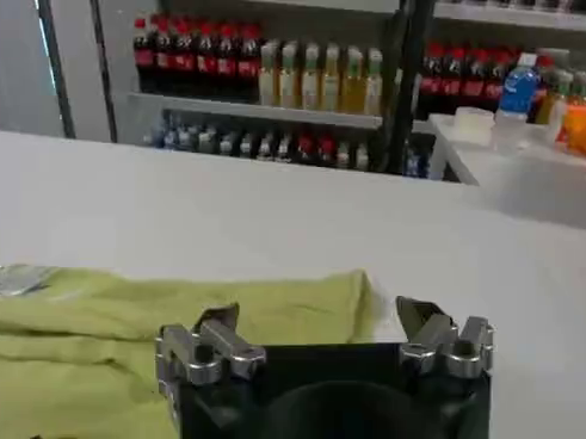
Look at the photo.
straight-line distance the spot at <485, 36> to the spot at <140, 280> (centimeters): 152.7
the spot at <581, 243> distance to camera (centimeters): 50.7
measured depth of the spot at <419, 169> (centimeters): 142.8
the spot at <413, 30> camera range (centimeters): 112.1
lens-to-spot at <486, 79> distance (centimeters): 126.6
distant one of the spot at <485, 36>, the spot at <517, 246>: spot at <485, 36>
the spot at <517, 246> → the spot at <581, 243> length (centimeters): 9.9
